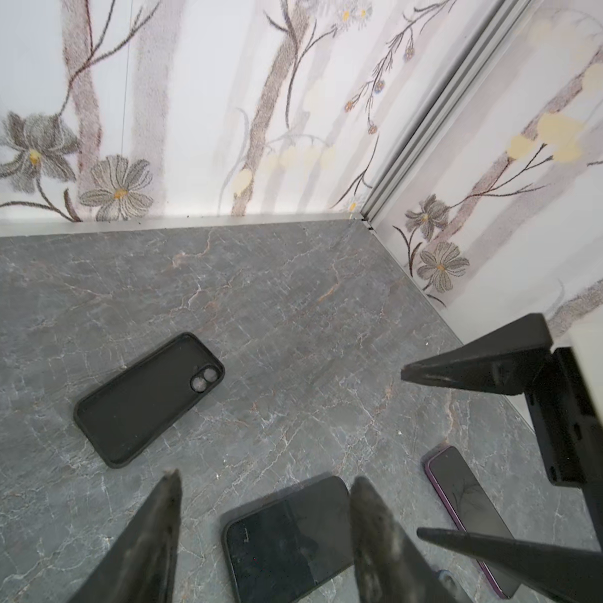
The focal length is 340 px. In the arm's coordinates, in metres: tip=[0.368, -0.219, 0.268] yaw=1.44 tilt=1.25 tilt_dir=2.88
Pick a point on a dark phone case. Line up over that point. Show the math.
Dark phone case: pixel (202, 359)
Where the gripper would land: (139, 589)
Gap right in the picture ≈ 0.025 m
Gap up in the picture ≈ 0.204 m
Picture right, in the arm's axes = (cos(yaw), sin(yaw)) = (cos(1.44), sin(1.44)) = (0.130, 0.991)
Picture up, in the arm's axes = (-sin(yaw), cos(yaw)) = (-0.991, 0.130)
Move = gap right × picture right + gap up × picture up = 0.025 × (0.130, 0.991) + 0.204 × (-0.991, 0.130) = (-0.199, 0.051) m
Target = tip + move = (0.368, -0.219) + (-0.199, 0.051) = (0.169, -0.168) m
Distance to move = √((-0.199)² + 0.051²) = 0.205 m
Lined up to begin with (within 0.02 m)? 0.205 ≥ 0.02, so no
